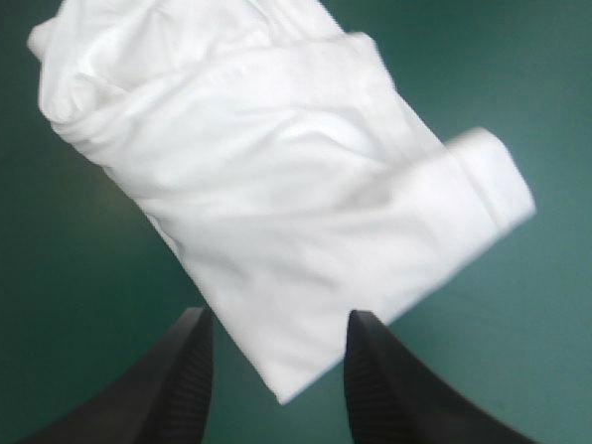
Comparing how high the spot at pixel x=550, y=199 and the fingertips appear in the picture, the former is higher.
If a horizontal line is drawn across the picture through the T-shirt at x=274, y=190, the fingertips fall below it.
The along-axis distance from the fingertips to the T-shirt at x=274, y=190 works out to 6.6 in.
